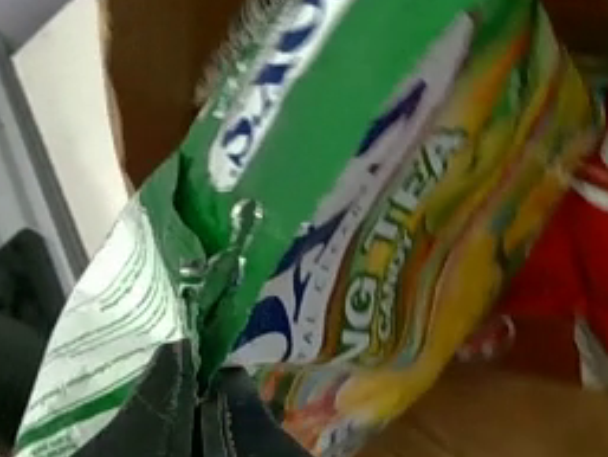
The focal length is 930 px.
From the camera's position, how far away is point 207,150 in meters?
0.138

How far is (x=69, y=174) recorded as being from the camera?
57.9 centimetres

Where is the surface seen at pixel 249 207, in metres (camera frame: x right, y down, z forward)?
(-0.008, -0.003, 0.133)

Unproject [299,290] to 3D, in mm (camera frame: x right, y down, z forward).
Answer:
(-1, 10, 146)

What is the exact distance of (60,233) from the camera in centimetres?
55.2

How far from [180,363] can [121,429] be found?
0.086 feet

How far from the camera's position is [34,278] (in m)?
0.536

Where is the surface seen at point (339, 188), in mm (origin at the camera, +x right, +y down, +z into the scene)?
(5, -6, 139)

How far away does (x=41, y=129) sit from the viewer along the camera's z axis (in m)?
0.610

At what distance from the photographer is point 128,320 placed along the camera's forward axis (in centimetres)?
14.0

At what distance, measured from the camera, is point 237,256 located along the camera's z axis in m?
0.132

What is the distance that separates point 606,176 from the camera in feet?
0.782

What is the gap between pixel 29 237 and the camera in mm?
555
